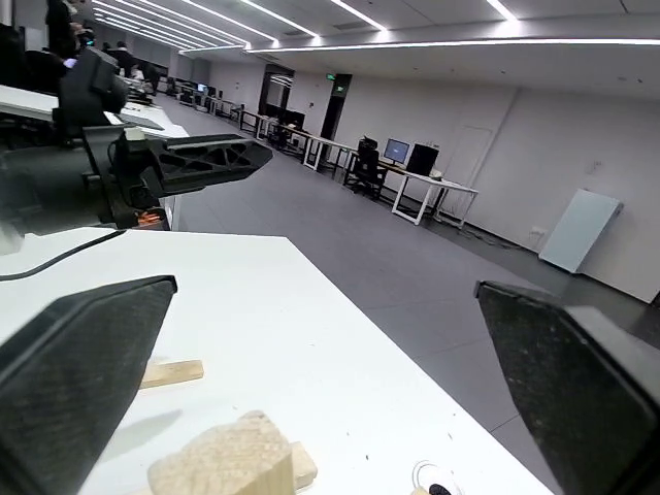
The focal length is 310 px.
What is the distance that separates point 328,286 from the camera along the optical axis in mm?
698

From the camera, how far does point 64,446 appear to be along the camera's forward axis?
0.06m

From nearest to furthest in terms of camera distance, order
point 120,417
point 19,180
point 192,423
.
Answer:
1. point 120,417
2. point 19,180
3. point 192,423

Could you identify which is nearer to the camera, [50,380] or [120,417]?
[50,380]

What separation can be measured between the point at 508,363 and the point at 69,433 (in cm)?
9.7

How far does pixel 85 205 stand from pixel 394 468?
37.4 centimetres

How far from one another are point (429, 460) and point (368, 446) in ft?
0.24

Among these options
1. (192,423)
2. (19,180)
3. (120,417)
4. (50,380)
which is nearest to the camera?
(50,380)

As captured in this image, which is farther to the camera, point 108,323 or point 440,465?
point 440,465

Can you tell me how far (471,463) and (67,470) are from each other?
437 mm

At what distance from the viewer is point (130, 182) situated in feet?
0.60

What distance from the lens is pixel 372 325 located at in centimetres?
59.7

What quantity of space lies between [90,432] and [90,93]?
21.1 centimetres

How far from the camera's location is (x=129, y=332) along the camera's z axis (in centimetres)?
7.6

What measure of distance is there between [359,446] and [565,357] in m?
0.35

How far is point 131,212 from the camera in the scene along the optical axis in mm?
189

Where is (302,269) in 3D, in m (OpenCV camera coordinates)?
(-0.062, 0.011, 0.745)

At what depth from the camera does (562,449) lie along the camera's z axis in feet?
0.21

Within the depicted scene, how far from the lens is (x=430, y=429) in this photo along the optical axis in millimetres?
406

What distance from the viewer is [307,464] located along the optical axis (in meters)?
0.32

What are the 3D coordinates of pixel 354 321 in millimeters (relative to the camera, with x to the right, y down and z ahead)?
(48, 107, 592)

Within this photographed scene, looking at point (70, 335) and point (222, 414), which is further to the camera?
point (222, 414)

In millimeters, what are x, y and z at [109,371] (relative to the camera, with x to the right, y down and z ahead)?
(-47, 23, 68)
